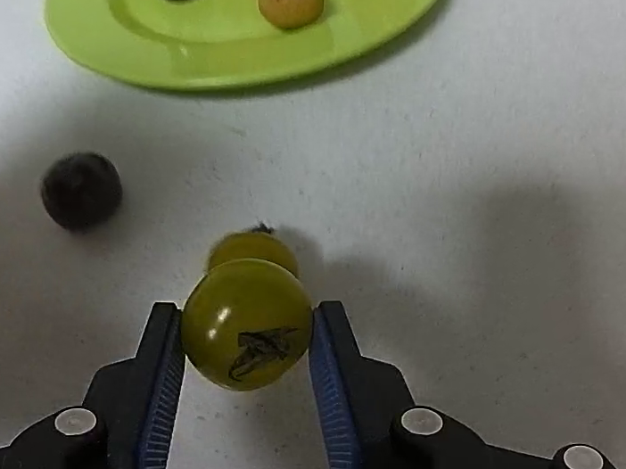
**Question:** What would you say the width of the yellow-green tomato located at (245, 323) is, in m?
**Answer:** 0.028 metres

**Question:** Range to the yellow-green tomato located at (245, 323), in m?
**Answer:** 0.108 metres

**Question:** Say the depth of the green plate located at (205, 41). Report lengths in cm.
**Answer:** 24.7 centimetres

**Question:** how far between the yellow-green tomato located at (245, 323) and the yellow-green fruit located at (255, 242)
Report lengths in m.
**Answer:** 0.049 metres

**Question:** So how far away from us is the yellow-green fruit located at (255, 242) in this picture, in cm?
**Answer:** 15.6 centimetres

